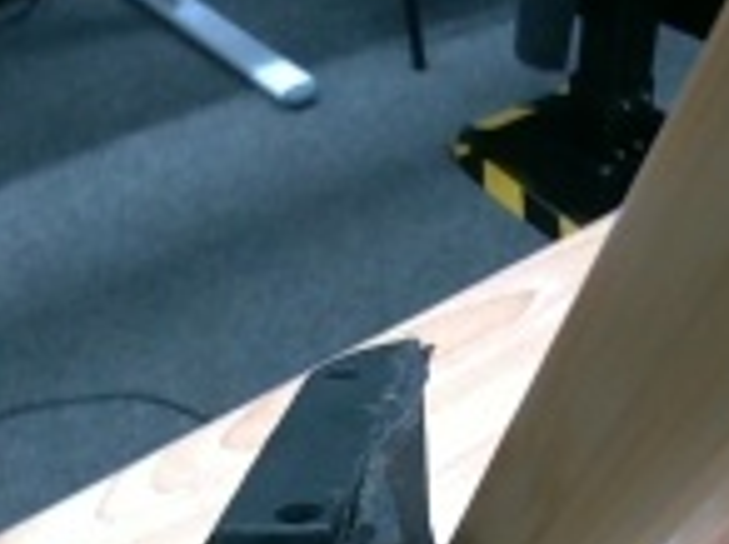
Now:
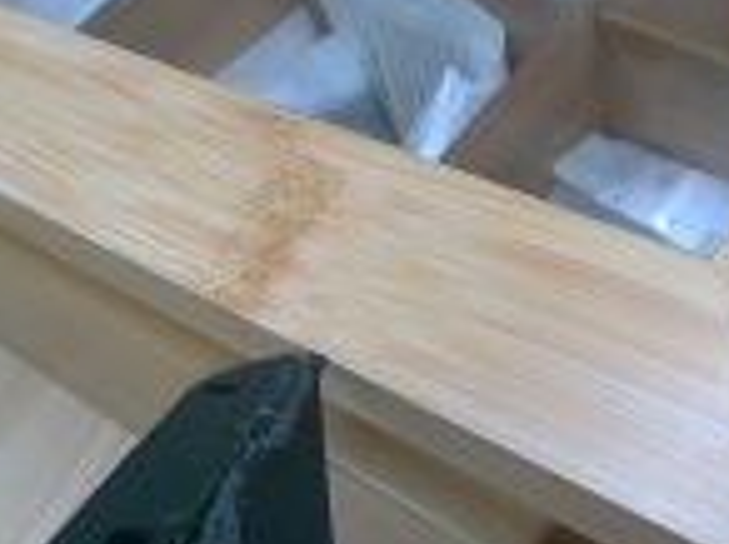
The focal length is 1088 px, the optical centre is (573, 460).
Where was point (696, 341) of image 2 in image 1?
out of view
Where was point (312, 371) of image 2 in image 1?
on the gripper
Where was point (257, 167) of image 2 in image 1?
out of view
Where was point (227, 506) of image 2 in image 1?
on the gripper
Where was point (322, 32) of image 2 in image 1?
out of view
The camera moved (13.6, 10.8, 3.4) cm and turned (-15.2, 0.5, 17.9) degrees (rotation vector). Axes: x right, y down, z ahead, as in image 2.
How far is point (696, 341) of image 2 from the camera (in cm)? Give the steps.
In image 1: out of view, so can't triangulate
Estimated depth ≈ 9.6 cm
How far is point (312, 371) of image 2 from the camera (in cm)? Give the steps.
In image 1: it moves with the camera, so can't triangulate
Estimated depth ≈ 9.9 cm
